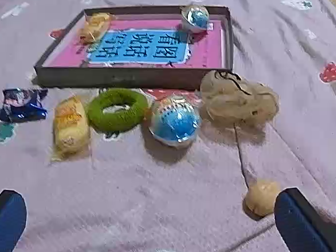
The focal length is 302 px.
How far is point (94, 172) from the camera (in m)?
0.301
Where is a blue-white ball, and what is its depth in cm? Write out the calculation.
Position in the image: (175, 123)
Endpoints: (168, 146), (180, 95)
Apparent size = sqrt((180 - 168)^2 + (146 - 95)^2) = 52 px
Physical size ≈ 5.5 cm
Distance from the camera = focal length * physical size / apparent size = 302 * 5.5 / 52 = 31.9 cm
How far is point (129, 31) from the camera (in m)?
0.571
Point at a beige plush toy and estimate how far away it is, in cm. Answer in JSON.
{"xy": [239, 98], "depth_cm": 30.2}
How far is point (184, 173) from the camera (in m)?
0.291
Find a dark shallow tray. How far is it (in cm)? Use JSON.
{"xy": [126, 76], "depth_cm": 42.8}
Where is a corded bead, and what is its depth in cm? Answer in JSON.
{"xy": [261, 197], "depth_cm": 24.4}
